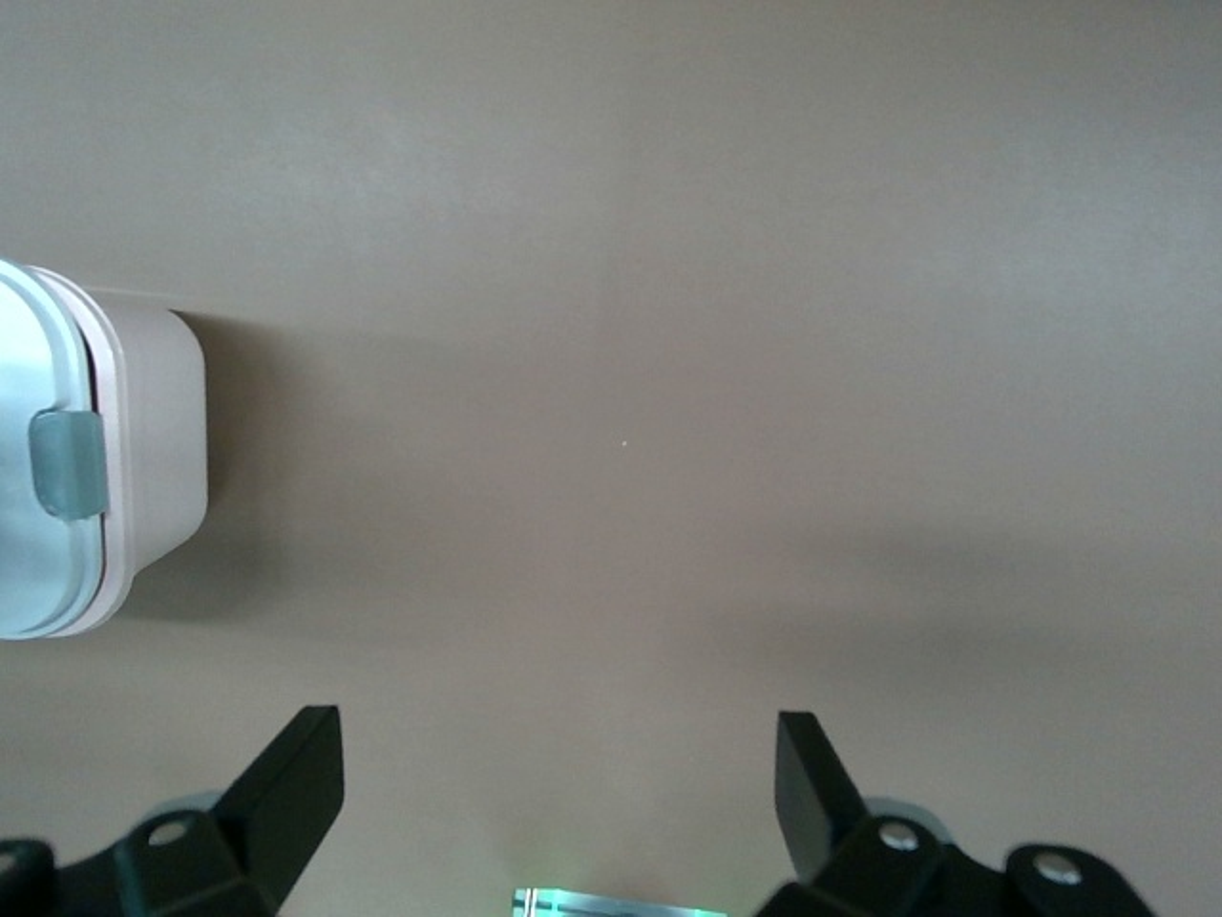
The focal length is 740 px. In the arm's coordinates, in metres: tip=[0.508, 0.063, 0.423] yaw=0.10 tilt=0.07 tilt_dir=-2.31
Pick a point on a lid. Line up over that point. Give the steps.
Lid: pixel (52, 457)
Going straight down, the gripper lands at: (625, 448)
Gap right in the image ≈ -0.329 m
Gap up in the image ≈ 0.023 m
Image right, in the arm's axes = (cos(yaw), sin(yaw)) = (cos(0.10), sin(0.10)) = (0.995, 0.100)
Image up, in the arm's axes = (-sin(yaw), cos(yaw)) = (-0.100, 0.995)
Move = gap right × image right + gap up × image up = -0.329 × (0.995, 0.100) + 0.023 × (-0.100, 0.995) = (-0.330, -0.010) m
Goal = tip + move = (0.508, 0.063) + (-0.330, -0.010) = (0.178, 0.053) m
Length of the move = √((-0.330)² + (-0.010)²) = 0.330 m
Lined up before moving (within 0.02 m)? 0.330 ≥ 0.02, so no
